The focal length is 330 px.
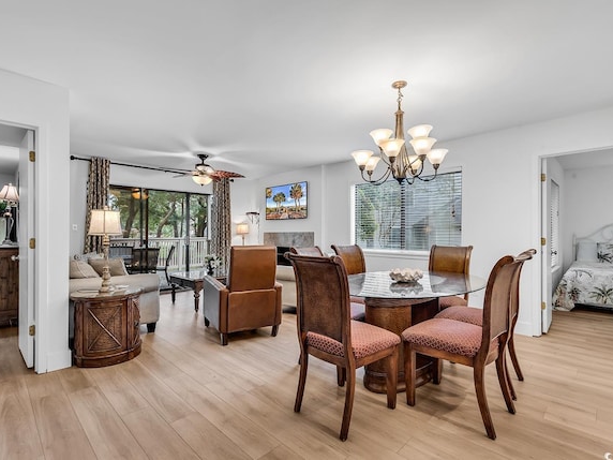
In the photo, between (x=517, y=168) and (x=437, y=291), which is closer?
(x=437, y=291)

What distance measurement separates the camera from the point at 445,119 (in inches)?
145

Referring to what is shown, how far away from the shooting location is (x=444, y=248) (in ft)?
12.0

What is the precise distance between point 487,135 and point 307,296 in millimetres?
3463

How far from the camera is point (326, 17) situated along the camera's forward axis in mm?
1912

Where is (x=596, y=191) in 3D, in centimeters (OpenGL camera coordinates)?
(530, 71, -619)

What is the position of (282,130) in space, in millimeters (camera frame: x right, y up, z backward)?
(-312, 1259, -4096)

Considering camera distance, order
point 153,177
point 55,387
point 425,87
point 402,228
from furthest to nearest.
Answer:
1. point 153,177
2. point 402,228
3. point 425,87
4. point 55,387

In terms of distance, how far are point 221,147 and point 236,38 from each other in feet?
9.34

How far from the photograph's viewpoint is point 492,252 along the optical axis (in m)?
4.17

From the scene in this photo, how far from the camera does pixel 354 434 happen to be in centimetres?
189

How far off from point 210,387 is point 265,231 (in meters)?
5.29

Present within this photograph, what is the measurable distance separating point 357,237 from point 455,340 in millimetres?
3798

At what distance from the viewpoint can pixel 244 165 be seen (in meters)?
6.20

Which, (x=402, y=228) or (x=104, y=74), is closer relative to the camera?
(x=104, y=74)

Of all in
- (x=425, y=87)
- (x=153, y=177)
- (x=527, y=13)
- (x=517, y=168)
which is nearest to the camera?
(x=527, y=13)

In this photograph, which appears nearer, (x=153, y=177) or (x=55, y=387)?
(x=55, y=387)

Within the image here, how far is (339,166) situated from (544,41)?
3910 millimetres

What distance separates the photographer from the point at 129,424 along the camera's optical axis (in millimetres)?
1944

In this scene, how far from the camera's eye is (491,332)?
194cm

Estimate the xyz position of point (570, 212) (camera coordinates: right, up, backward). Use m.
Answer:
(5.06, 0.33, -6.46)

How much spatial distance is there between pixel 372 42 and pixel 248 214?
590cm

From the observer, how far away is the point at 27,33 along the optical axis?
6.59 feet
